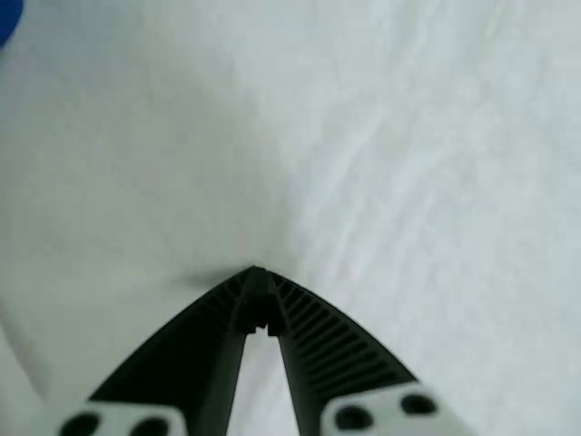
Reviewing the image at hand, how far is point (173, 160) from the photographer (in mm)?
118

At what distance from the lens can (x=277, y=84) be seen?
0.11 metres

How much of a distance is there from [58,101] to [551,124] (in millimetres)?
138

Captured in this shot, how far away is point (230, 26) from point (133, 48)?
0.03 meters

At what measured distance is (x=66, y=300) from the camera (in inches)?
5.00

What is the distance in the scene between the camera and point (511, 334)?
12.8 centimetres

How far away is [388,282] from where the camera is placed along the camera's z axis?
12.5cm

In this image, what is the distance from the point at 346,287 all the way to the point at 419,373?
3.7cm

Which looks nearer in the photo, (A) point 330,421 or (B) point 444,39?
(A) point 330,421

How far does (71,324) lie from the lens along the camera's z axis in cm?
12.9

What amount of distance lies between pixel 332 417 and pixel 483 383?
8.2cm

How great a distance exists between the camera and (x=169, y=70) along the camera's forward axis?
0.11m

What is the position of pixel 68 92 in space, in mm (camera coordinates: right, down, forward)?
(-61, -35, 114)

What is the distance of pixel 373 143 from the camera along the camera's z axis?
0.12 meters

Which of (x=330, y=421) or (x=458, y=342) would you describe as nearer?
(x=330, y=421)

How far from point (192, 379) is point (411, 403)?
4.3 cm

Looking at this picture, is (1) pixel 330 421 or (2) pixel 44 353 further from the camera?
(2) pixel 44 353

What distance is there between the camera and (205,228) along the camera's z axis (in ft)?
0.40

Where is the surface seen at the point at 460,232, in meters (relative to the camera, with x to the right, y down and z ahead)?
(0.050, 0.004, 0.122)

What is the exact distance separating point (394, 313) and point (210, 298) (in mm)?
57

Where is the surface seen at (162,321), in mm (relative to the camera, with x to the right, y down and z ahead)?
(-40, 32, 128)
